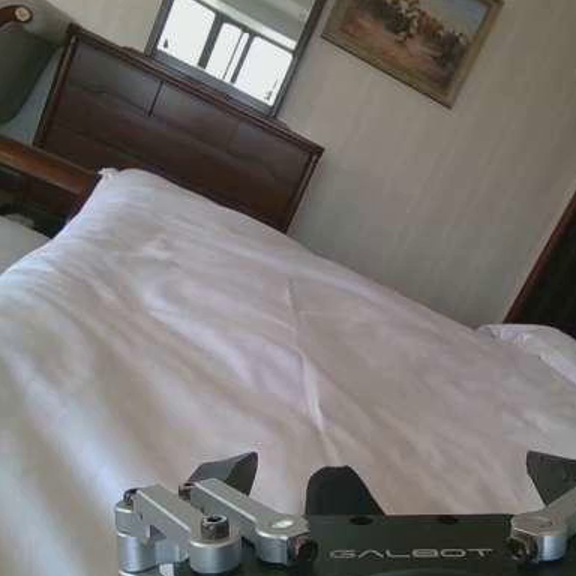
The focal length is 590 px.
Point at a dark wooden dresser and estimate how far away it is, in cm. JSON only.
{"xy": [120, 111], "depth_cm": 252.0}
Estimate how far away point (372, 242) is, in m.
3.441
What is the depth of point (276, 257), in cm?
107.5
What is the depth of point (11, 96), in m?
2.569
